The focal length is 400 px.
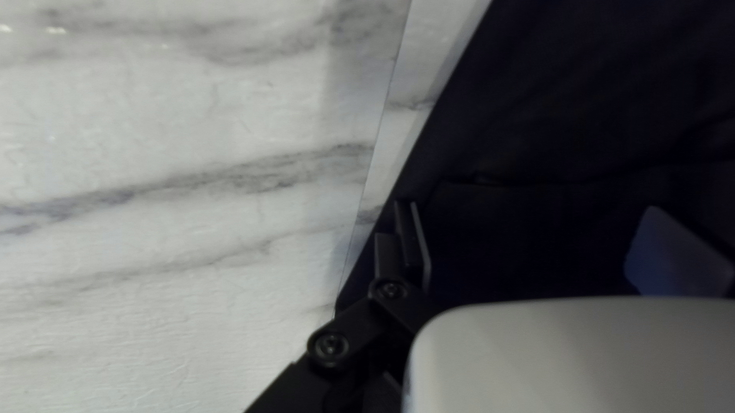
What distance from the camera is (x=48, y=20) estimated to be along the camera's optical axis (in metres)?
0.097

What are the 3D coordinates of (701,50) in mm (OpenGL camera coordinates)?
(119, 54, -138)

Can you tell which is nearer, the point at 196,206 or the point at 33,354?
the point at 196,206

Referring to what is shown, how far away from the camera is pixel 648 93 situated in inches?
5.75

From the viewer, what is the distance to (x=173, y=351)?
0.610 ft

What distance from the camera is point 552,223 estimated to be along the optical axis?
175 mm

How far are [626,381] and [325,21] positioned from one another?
0.107m

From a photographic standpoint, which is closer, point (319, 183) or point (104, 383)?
point (319, 183)

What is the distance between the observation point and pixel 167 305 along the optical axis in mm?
167

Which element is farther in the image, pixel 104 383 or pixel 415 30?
pixel 104 383

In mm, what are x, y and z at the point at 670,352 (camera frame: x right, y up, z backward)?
(53, -24, -68)

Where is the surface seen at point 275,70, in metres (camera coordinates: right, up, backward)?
(-0.023, 0.040, -0.117)

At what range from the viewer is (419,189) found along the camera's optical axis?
15.3 centimetres

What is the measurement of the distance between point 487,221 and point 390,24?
90 millimetres

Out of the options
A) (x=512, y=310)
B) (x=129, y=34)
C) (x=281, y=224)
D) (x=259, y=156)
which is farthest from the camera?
(x=281, y=224)

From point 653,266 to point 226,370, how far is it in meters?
0.191

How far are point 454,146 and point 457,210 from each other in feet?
0.097

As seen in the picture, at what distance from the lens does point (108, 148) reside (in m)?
0.120

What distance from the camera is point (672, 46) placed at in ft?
0.448

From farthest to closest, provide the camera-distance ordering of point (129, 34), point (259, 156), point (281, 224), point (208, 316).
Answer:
point (208, 316) → point (281, 224) → point (259, 156) → point (129, 34)

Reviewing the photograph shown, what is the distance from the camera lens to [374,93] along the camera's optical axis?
0.130 metres

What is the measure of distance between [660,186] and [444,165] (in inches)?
3.91

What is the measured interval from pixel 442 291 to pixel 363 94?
0.105m
